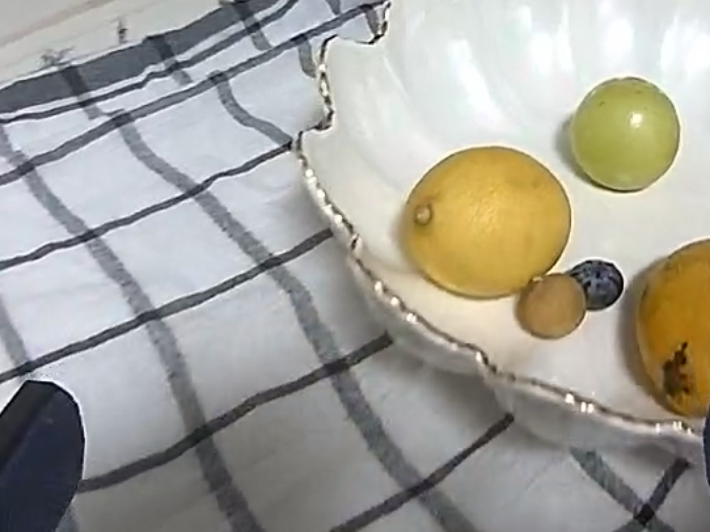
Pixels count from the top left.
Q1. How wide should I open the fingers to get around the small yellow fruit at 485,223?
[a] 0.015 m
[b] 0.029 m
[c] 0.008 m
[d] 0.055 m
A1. d

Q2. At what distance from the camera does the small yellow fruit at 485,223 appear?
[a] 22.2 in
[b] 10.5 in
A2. b

